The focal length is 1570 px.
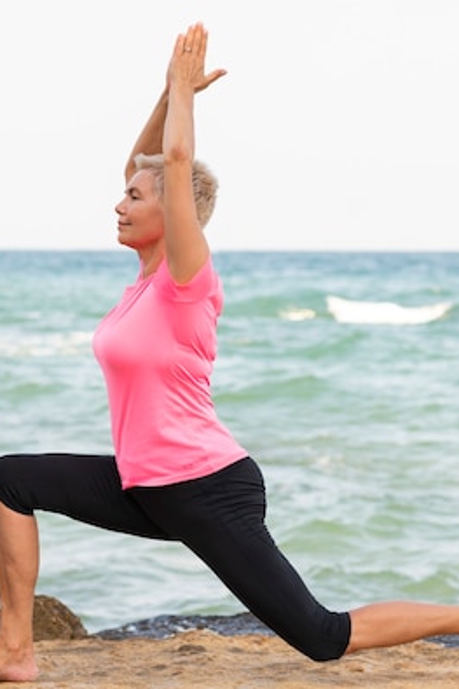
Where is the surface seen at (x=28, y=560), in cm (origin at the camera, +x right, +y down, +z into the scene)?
(-65, 70, 509)

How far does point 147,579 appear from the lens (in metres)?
10.7

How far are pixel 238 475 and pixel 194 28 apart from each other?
4.63 feet

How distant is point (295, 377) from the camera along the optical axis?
22884 millimetres

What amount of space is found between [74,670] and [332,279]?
47.3 m

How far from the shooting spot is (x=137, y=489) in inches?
198

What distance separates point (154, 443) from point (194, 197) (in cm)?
78

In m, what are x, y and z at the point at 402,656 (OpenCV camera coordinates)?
(0.65, 1.17, 5.93)

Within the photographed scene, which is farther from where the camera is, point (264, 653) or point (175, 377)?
point (264, 653)

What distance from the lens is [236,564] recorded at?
491 centimetres

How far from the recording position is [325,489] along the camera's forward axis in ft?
46.0

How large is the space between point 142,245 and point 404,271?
5688cm

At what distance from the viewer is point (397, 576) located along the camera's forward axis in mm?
11040

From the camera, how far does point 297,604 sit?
16.1 feet

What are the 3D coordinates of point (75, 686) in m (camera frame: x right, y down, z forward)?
(-0.50, 1.11, 5.10)

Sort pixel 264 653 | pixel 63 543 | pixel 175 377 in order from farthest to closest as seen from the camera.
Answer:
pixel 63 543, pixel 264 653, pixel 175 377

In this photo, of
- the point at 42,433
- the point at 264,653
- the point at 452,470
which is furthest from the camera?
the point at 42,433

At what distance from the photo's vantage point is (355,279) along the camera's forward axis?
174ft

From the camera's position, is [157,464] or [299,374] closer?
[157,464]

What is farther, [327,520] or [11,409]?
[11,409]

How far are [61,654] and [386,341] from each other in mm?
24282

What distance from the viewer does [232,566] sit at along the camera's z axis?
16.1 feet

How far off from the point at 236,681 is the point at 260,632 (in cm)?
218
